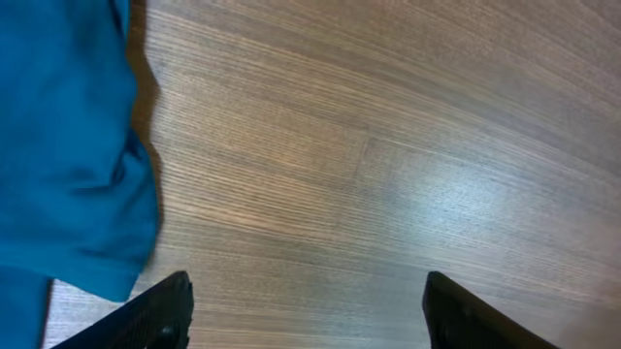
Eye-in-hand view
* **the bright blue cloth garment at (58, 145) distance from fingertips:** 0.175 m
